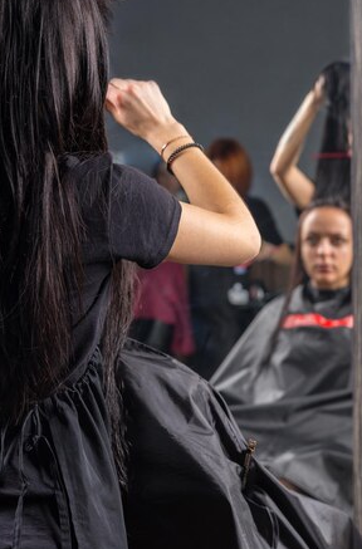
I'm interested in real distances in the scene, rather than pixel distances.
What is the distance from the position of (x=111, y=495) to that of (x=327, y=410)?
1.70 meters

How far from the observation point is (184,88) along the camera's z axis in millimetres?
3130

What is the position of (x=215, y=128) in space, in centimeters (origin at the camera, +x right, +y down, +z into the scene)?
(10, -41, 312)

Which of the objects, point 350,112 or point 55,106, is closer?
point 55,106

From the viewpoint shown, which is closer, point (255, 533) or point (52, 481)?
point (52, 481)

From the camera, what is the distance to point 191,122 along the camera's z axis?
314 cm

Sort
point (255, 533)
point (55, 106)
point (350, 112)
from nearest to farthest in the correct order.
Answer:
point (55, 106)
point (255, 533)
point (350, 112)

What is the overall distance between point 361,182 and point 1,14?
1.78m

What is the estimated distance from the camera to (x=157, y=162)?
3212mm

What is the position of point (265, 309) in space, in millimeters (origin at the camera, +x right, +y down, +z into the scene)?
(241, 100, 3139)

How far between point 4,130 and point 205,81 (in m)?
1.76

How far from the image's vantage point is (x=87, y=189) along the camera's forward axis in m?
1.44

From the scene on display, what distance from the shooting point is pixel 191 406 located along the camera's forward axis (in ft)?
6.31

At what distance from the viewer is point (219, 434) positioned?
198 cm

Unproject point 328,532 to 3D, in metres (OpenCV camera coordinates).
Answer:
(0.31, 0.54, 2.33)

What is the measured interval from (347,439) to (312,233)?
1.92ft

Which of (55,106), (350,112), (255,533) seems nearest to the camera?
(55,106)

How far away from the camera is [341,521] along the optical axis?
7.90 ft

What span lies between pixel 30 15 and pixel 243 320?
1.84 metres

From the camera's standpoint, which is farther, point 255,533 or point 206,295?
point 206,295

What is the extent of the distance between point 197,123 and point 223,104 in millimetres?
91

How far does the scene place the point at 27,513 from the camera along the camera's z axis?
1424 millimetres

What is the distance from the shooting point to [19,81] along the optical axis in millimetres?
1412
